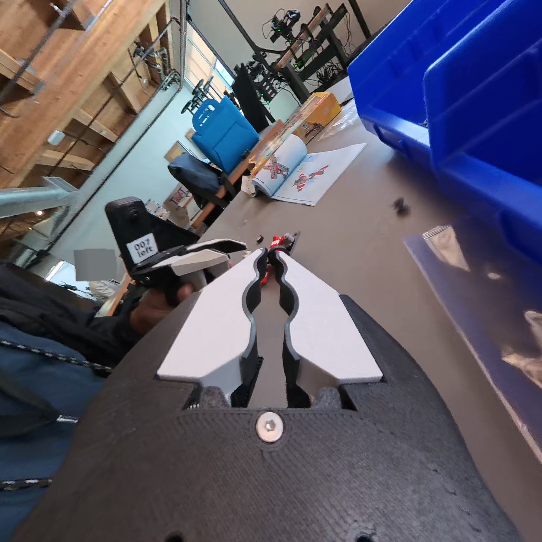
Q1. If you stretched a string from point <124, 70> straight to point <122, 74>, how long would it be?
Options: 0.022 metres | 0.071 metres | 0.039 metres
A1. 0.071 metres

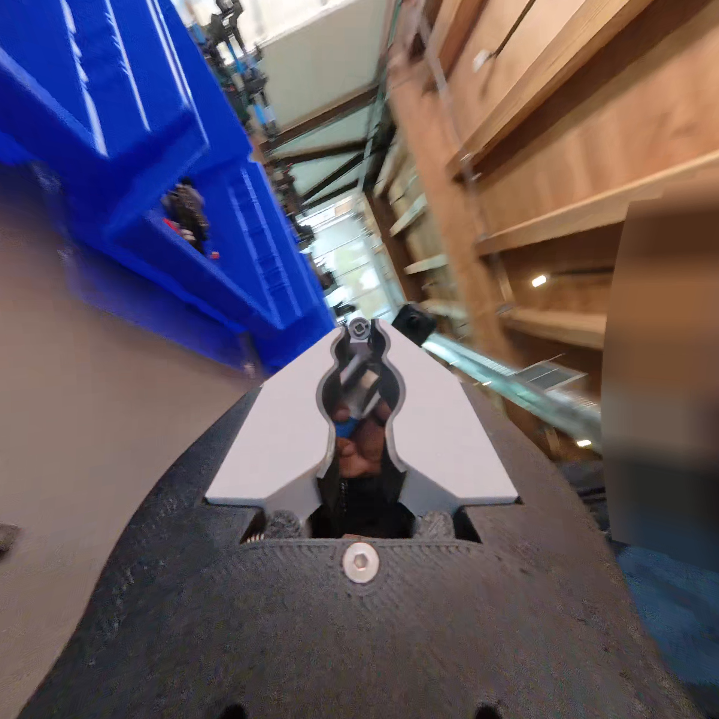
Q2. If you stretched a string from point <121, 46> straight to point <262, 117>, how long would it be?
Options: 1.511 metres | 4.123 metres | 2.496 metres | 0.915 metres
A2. 2.496 metres

